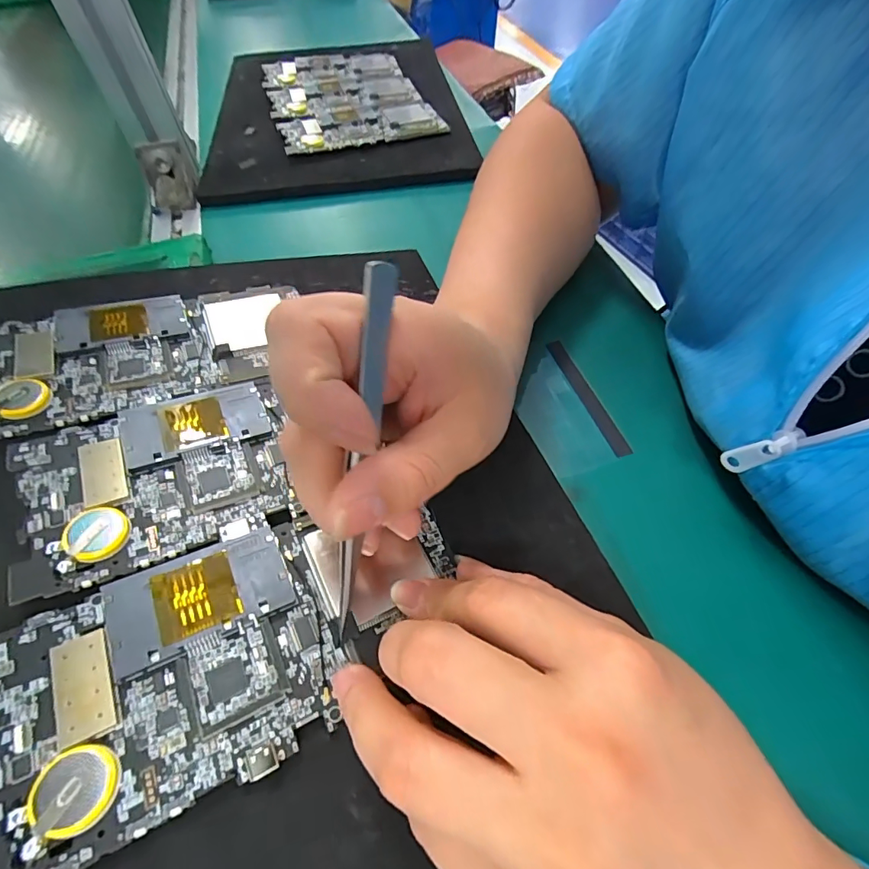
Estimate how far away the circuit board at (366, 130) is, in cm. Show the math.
Opposite edges: (282, 140), (443, 119)
Actual size ≈ 15.9 cm
Size in the image = √((443 - 282)² + (140 - 119)²) = 162 px
Focal length ≈ 460 px
Depth = focal length × actual size / size in the image = 460 × 15.9 / 162 = 45.1 cm
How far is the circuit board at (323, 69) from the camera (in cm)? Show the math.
Opposite edges: (264, 74), (400, 70)
Actual size ≈ 15.8 cm
Size in the image = √((400 - 264)² + (74 - 70)²) = 136 px
Depth = focal length × actual size / size in the image = 460 × 15.8 / 136 = 53.4 cm
